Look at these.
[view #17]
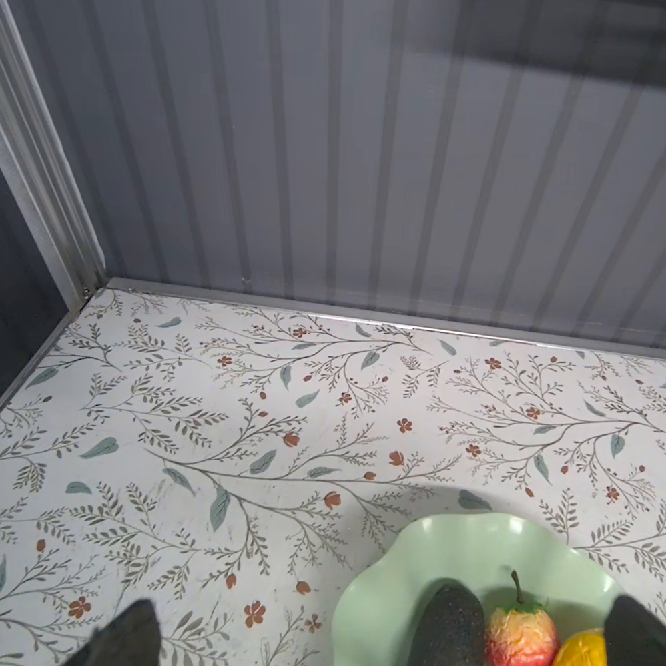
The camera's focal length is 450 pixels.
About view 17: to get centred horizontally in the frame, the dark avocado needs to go left.
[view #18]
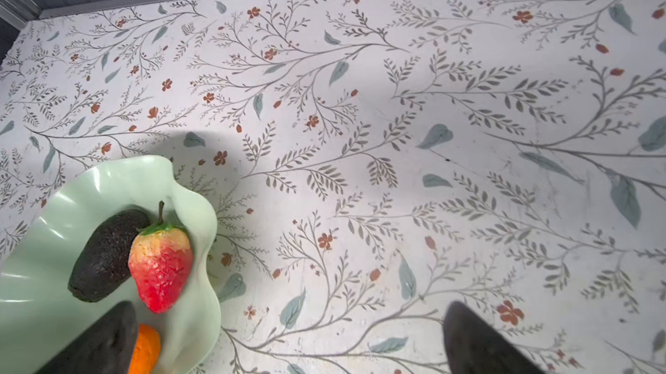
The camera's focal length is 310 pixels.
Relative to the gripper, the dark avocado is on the left.
